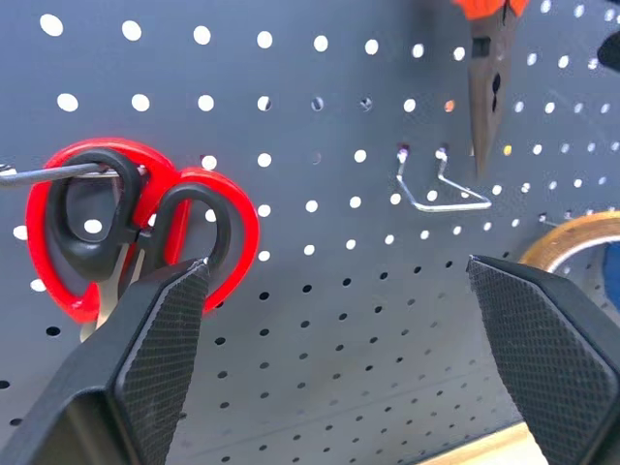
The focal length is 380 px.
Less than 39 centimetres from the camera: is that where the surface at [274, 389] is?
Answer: yep
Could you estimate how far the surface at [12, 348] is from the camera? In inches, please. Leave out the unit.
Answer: 6.3
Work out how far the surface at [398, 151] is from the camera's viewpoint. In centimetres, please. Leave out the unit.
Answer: 18.2
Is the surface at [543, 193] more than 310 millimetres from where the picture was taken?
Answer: nope
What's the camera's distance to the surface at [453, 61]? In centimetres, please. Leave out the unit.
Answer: 17.3
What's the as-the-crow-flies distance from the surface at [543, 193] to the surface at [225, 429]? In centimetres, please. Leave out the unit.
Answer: 24.1
